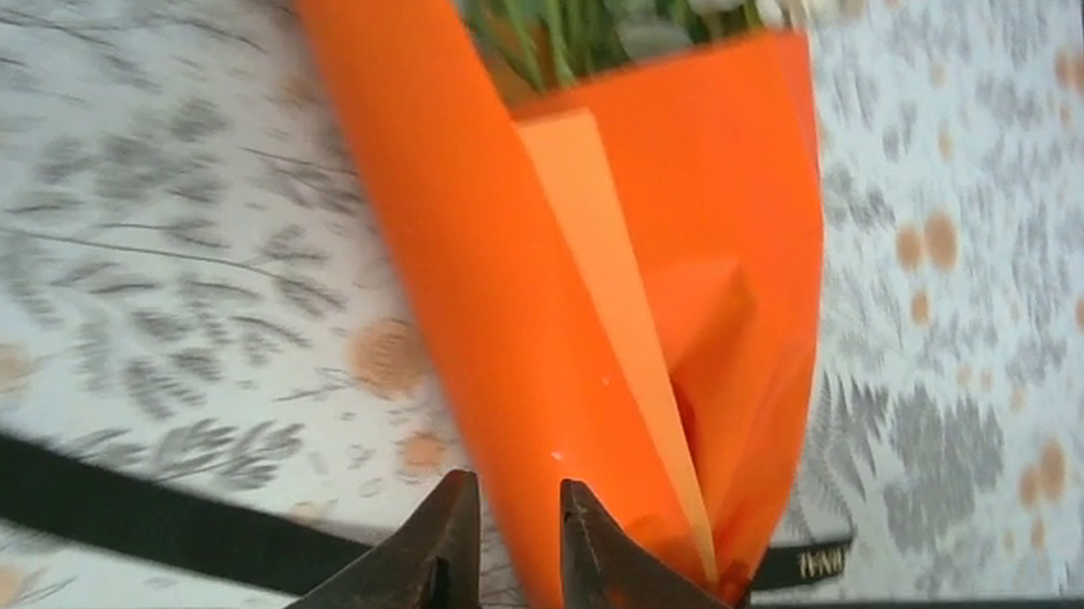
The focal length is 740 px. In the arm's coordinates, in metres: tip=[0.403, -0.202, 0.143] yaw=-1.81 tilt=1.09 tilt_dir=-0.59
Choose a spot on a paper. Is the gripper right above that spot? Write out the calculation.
Paper: at (483, 283)
Spot straight below the gripper: (317, 486)
Offset right in the picture ≈ 0.027 m
Offset up in the picture ≈ 0.061 m
Picture right, in the arm's axes = (cos(yaw), sin(yaw)) = (cos(-1.81), sin(-1.81)) = (-0.237, -0.972)
Picture up, in the arm's axes = (-sin(yaw), cos(yaw)) = (0.972, -0.237)
Move = offset right × picture right + offset up × picture up = 0.027 × (-0.237, -0.972) + 0.061 × (0.972, -0.237) = (0.053, -0.041) m
New position = tip + move = (0.403, -0.202) + (0.053, -0.041) = (0.456, -0.243) m
Length of the move = √(0.053² + (-0.041)²) = 0.067 m
Lined up (within 0.02 m)? 0.067 ≥ 0.02, so no
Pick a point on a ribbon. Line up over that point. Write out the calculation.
Ribbon: at (87, 498)
Spot straight below the gripper: (317, 486)
Offset right in the picture ≈ -0.071 m
Offset up in the picture ≈ -0.005 m
Picture right, in the arm's axes = (cos(yaw), sin(yaw)) = (cos(-1.81), sin(-1.81)) = (-0.237, -0.972)
Picture up, in the arm's axes = (-sin(yaw), cos(yaw)) = (0.972, -0.237)
Move = offset right × picture right + offset up × picture up = -0.071 × (-0.237, -0.972) + (-0.005) × (0.972, -0.237) = (0.012, 0.070) m
New position = tip + move = (0.403, -0.202) + (0.012, 0.070) = (0.415, -0.132) m
Length of the move = √(0.012² + 0.070²) = 0.071 m
Lined up already (within 0.02 m)? 0.071 ≥ 0.02, so no
